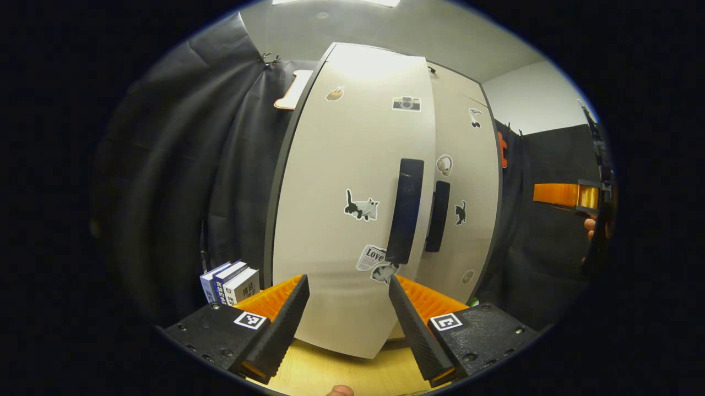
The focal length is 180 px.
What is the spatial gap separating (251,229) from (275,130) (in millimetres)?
465

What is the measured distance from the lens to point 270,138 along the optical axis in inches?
24.19

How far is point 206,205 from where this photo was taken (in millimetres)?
505

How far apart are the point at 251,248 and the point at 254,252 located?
0.066 feet

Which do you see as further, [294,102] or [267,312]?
[294,102]

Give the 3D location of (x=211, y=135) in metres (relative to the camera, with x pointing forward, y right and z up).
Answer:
(0.456, -0.519, 0.276)

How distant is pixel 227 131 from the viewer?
53.7 centimetres

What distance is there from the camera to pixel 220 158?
1.783 feet

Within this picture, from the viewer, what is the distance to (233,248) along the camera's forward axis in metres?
0.58

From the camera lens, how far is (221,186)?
55.1cm

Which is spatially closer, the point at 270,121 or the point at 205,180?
the point at 205,180

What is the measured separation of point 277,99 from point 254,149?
28.0 centimetres

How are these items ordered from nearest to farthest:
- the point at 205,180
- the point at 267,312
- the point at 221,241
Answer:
the point at 267,312, the point at 205,180, the point at 221,241

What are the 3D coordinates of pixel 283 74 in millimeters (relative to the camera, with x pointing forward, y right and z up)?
(612, -338, 721)

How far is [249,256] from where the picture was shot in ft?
1.98

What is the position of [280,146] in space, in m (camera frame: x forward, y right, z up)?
(0.620, -0.279, 0.244)

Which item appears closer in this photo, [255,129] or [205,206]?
[205,206]

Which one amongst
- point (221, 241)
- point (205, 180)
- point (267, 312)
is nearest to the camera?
point (267, 312)

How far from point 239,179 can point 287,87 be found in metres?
0.52

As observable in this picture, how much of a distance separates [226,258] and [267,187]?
0.39 meters

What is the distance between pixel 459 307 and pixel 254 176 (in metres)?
0.72

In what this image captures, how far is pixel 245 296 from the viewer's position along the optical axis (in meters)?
0.36

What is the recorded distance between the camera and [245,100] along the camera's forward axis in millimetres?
571
